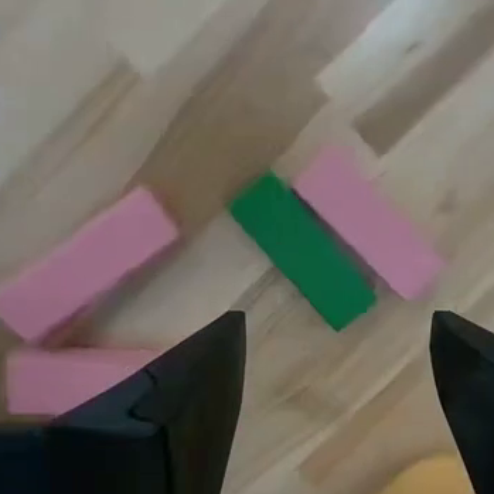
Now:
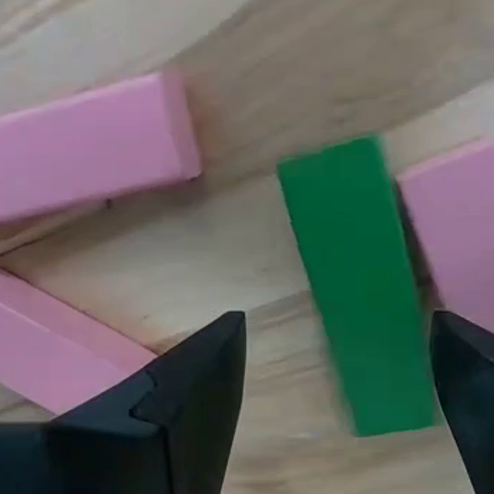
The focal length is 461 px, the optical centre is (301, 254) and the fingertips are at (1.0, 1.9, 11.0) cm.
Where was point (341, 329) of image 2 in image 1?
[299, 277]
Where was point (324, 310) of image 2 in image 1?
[288, 273]
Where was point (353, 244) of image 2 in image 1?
[286, 230]
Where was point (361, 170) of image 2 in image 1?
[272, 191]
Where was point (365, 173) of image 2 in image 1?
[275, 192]
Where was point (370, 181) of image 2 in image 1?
[279, 195]
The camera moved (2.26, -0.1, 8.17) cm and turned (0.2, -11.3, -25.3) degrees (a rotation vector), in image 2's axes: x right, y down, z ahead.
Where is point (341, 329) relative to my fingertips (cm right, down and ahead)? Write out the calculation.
In image 1: (299, 277)
Lens distortion: small
Corrected for the turn = (299, 277) rotated by (-0.2, 11.3, 25.3) degrees = (378, 296)
Disparity in x = 378 - 341 = 37 px
Pixels from centre = 378 - 301 = 77 px
Depth = (focal length × move right - pixels from centre × move ahead) / disparity = (461 × 2.26 - 77 × 8.17) / 37 = (1041.86 - 629.09) / 37 = 412.77 / 37 = 11.2 cm
Right of the camera = (x - centre x) × depth / focal length = (341 - 301) × 11.2 / 461 = 1.0 cm
Down from the camera = (y - centre y) × depth / focal length = (329 - 254) × 11.2 / 461 = 1.8 cm
Offset = (right, down, depth) - fingertips = (1.0, 1.8, 11.2) - (1.0, 1.9, 11.0) = (0.0, -0.1, 0.2) cm
Is that point where the fingertips would close? yes
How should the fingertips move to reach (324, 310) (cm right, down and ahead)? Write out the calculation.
In image 1: (288, 273)
Lens distortion: small
Corrected for the turn = (288, 273) rotated by (-0.2, 11.3, 25.3) degrees = (369, 287)
Disparity in x = 369 - 324 = 45 px
Pixels from centre = 369 - 301 = 68 px
Depth = (focal length × move right - pixels from centre × move ahead) / disparity = (461 × 2.26 - 68 × 8.17) / 45 = (1041.86 - 555.56) / 45 = 486.3 / 45 = 10.8 cm
Right of the camera = (x - centre x) × depth / focal length = (324 - 301) × 10.8 / 461 = 0.5 cm
Down from the camera = (y - centre y) × depth / focal length = (310 - 254) × 10.8 / 461 = 1.3 cm
Offset = (right, down, depth) - fingertips = (0.5, 1.3, 10.8) - (1.0, 1.9, 11.0) = (-0.5, -0.6, -0.2) cm
Is that point where the fingertips would close? yes
